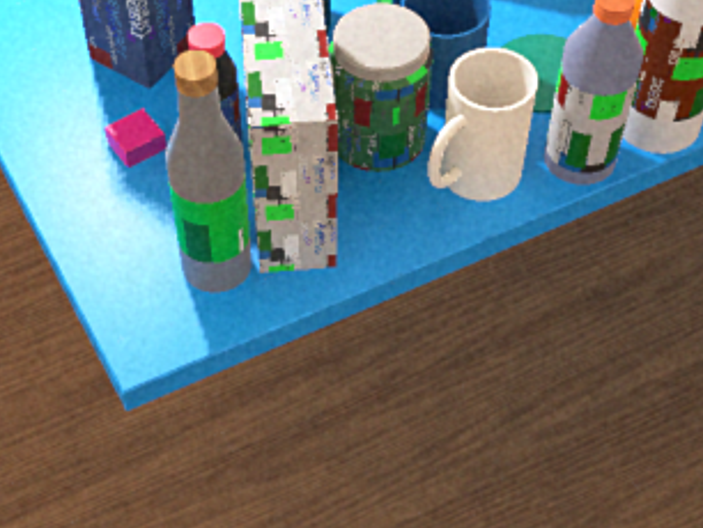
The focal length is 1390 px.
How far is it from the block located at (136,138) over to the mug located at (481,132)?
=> 1.0 ft.
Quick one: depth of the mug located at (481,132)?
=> 3.8 ft.
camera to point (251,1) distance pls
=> 3.6 ft.
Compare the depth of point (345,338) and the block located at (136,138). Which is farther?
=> Point (345,338).
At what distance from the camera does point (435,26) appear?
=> 4.3 ft.
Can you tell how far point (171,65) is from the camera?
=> 4.3 ft.
